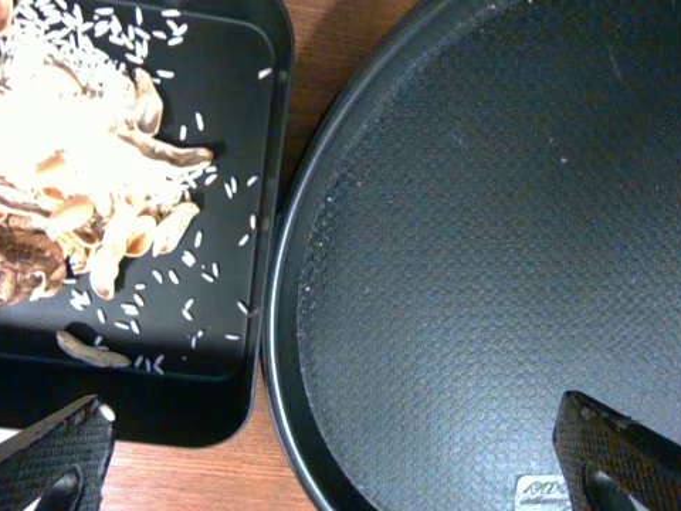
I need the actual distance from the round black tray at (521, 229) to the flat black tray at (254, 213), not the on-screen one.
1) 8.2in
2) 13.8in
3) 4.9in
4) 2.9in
3
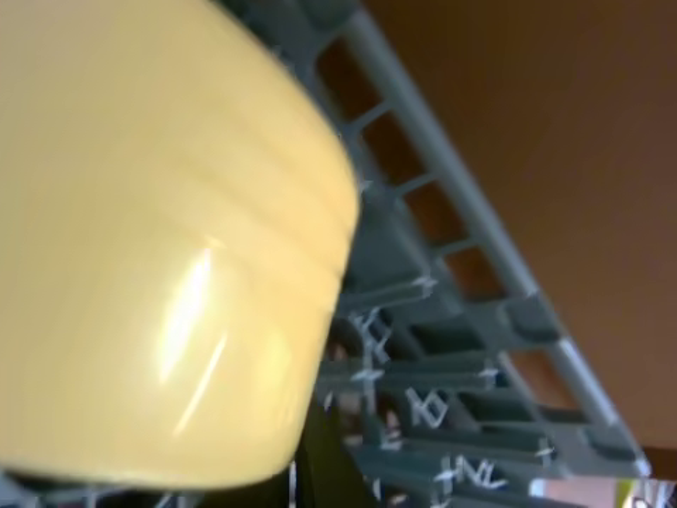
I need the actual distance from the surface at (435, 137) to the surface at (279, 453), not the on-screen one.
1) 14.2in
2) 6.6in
2
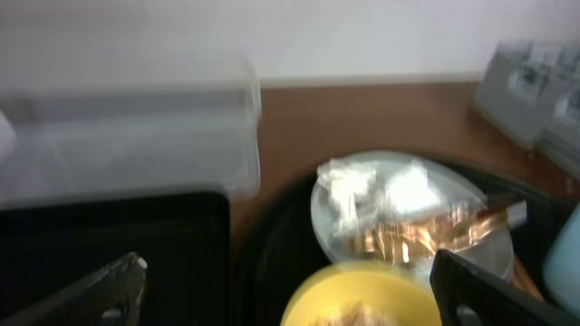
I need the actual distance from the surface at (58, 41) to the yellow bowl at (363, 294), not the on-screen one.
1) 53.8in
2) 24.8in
2
